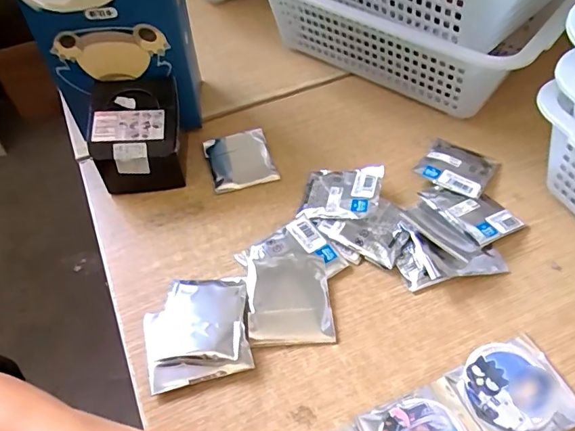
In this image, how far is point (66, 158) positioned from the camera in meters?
1.39

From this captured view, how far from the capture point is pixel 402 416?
12.97 inches

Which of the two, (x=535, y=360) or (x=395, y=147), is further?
(x=395, y=147)

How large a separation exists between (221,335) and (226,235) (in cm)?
11.1

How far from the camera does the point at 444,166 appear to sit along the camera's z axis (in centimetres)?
47.6

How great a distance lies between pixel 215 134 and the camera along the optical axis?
534 mm

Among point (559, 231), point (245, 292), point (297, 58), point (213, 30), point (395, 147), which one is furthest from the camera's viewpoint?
point (213, 30)

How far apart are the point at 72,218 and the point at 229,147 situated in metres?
1.04

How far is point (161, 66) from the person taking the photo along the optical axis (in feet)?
1.54

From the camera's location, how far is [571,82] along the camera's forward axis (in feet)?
1.23

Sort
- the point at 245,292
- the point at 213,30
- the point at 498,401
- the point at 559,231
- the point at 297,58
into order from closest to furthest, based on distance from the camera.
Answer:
the point at 498,401, the point at 245,292, the point at 559,231, the point at 297,58, the point at 213,30

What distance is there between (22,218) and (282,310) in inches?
53.92

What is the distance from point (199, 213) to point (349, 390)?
0.22 m

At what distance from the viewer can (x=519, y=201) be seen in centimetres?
46.0

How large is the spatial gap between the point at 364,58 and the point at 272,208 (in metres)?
0.23

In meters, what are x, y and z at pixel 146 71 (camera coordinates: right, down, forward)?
(-0.143, -0.146, 0.472)

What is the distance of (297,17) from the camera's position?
569 mm

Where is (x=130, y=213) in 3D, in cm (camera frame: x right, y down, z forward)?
(-15.8, -0.2, 46.9)

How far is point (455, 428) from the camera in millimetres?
324

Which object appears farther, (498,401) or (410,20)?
(410,20)

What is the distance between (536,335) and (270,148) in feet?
1.02

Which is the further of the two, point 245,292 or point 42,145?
point 42,145

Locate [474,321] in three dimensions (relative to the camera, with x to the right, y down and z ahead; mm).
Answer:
(153, 86, 384)
